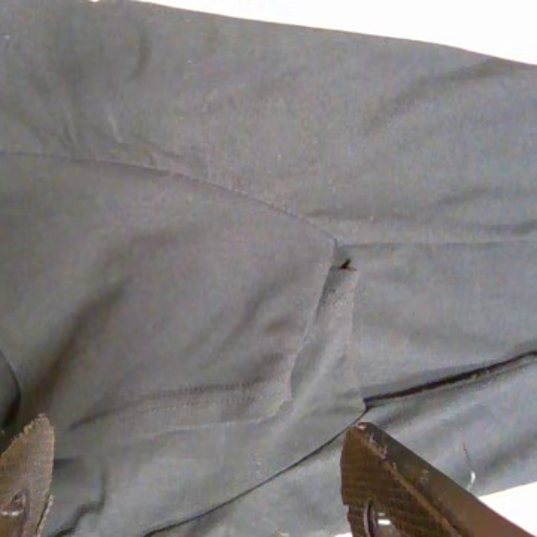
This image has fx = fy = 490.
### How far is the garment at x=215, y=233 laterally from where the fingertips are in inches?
right by 0.3 in

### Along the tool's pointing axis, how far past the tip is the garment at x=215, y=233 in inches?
about 5.9 in

